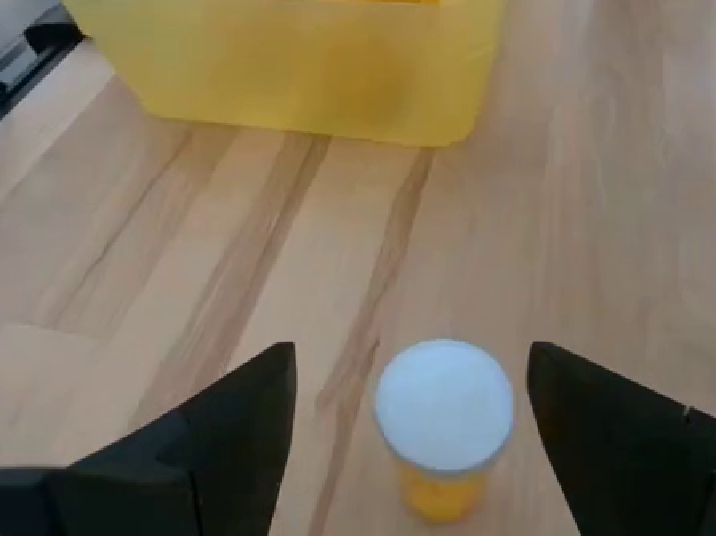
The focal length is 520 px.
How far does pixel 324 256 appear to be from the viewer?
196mm

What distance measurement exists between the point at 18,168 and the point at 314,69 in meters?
0.156

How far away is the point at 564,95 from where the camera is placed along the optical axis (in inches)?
9.35

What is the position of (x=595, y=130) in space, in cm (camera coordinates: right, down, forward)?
(10.1, -5.9, 22.1)

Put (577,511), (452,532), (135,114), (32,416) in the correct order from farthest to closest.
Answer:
(135,114) → (32,416) → (452,532) → (577,511)

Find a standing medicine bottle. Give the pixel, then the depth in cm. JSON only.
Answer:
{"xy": [442, 418], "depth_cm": 9.4}

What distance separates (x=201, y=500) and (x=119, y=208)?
19.3 centimetres

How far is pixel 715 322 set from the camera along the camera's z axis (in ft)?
0.536

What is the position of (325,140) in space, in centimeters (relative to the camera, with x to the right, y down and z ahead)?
(-1.5, -5.8, 23.7)

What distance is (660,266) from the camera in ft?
0.583

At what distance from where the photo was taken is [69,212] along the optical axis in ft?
0.747

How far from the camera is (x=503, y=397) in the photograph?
0.095m

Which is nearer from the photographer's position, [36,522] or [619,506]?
[36,522]

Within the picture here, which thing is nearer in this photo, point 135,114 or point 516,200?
point 516,200

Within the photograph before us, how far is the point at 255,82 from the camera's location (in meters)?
0.221

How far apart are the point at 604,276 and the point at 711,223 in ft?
0.157

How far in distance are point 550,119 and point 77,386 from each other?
215 millimetres

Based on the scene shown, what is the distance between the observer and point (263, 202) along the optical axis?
0.218m
